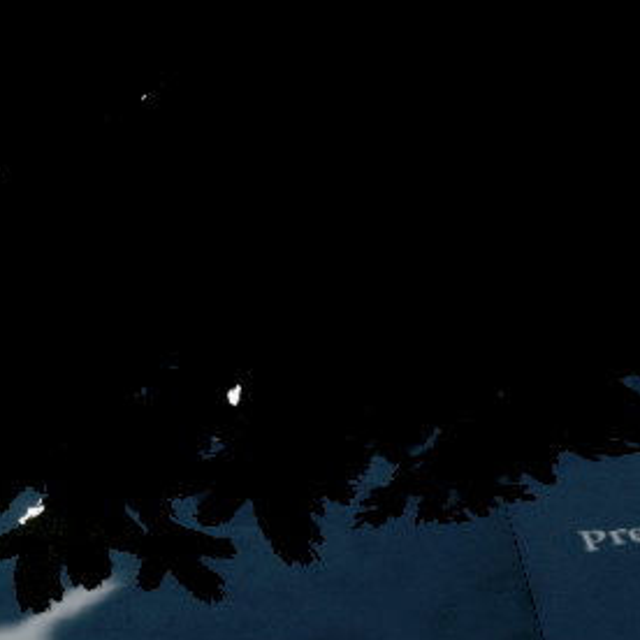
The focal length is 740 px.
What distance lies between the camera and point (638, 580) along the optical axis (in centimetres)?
261

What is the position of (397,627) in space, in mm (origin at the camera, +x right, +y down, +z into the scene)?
(331, 1317, 2970)

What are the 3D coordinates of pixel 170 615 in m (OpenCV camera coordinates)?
(-0.75, 1.51, 3.55)

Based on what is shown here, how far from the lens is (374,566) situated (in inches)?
136

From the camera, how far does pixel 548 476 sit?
2765mm

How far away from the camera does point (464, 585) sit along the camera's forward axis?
10.2ft

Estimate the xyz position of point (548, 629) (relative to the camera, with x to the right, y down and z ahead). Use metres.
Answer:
(0.82, 1.12, 2.50)

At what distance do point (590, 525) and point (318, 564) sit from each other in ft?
4.39

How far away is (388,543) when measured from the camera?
3.59 meters

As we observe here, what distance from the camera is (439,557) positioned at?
3.36 meters

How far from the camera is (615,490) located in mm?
3195

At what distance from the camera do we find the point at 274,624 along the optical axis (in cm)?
323

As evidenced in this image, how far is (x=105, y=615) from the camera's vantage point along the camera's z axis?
3.72 m
